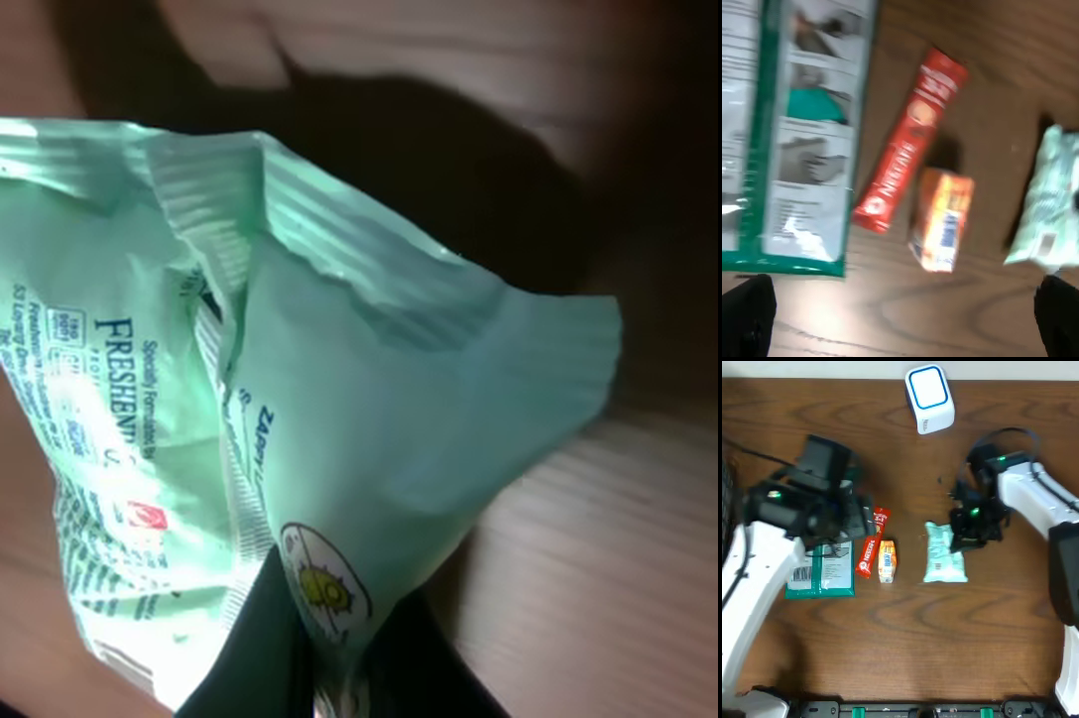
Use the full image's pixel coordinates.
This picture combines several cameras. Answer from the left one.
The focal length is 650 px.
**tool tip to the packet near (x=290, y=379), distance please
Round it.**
It's 4 cm.

